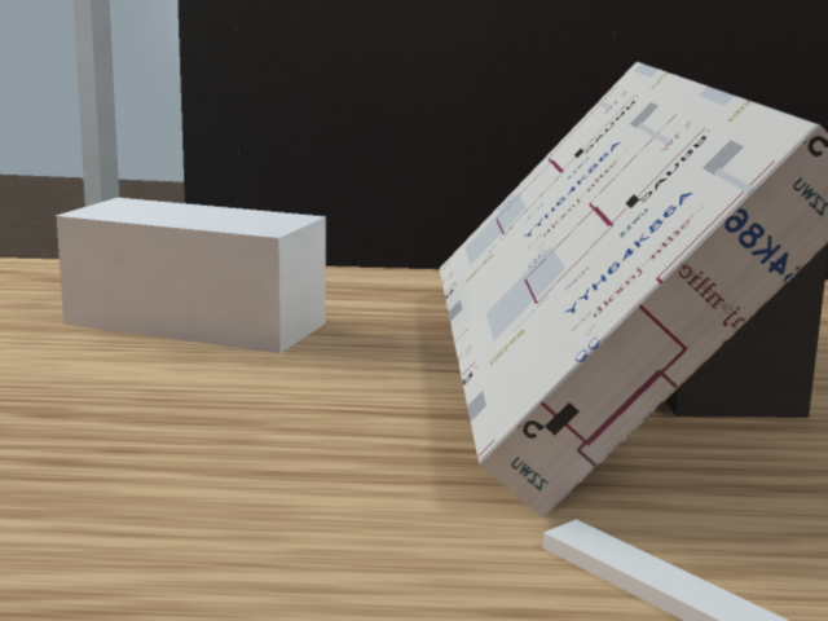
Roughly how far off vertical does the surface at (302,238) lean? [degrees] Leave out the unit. 0
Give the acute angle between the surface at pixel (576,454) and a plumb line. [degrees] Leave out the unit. 0
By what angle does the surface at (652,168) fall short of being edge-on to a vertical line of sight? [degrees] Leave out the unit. 42
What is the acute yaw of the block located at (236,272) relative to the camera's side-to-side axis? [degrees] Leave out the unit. 19
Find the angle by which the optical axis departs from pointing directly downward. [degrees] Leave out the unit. 74
